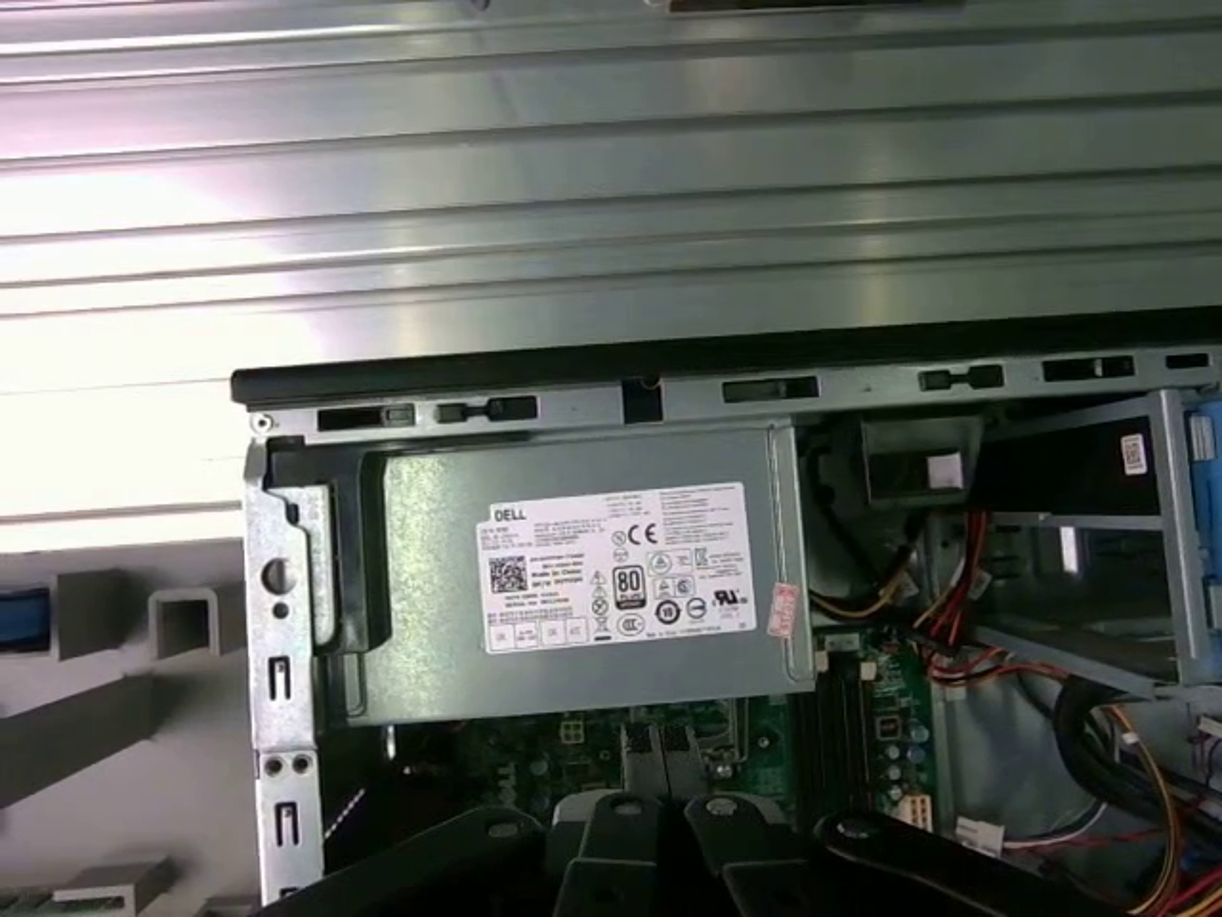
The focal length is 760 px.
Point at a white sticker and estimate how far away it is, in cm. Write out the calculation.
Position in the image: (634, 564)
Edge pixels: (481, 580), (749, 555)
Size in pixels = sqrt((749 - 481)**2 + (580 - 555)**2) = 269 px
Real size ~ 7.7 cm
Distance = focal length * real size / size in pixels = 760 * 7.7 / 269 = 21.8 cm
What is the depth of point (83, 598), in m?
0.339
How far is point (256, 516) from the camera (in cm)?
20.1
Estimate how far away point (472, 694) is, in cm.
21.4
